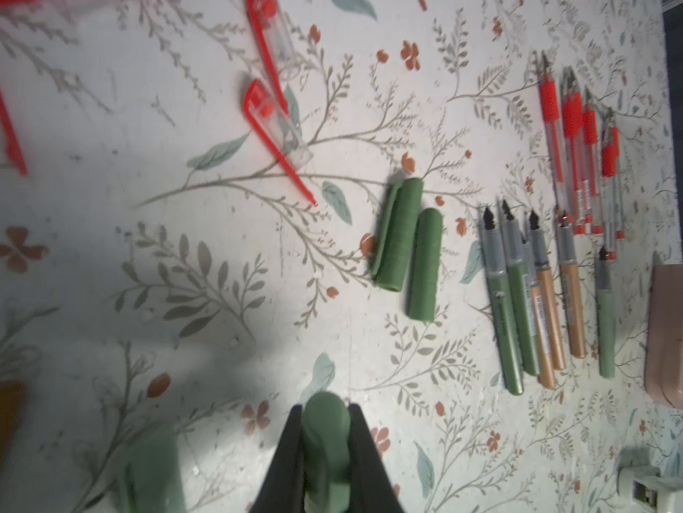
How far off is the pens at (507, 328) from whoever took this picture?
20.1 centimeters.
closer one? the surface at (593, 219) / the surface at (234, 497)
The surface at (234, 497), it seems.
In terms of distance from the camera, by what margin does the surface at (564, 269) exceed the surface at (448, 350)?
It's 8.4 centimeters farther away.
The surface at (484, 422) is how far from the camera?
Maybe 19.7 centimeters.
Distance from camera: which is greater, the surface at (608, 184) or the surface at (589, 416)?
I think the surface at (608, 184).
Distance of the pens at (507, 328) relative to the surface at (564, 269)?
I get 10.8 centimeters.
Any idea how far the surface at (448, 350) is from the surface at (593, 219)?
Roughly 24.1 centimeters.
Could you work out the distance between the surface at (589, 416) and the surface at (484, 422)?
That's roughly 17.2 centimeters.
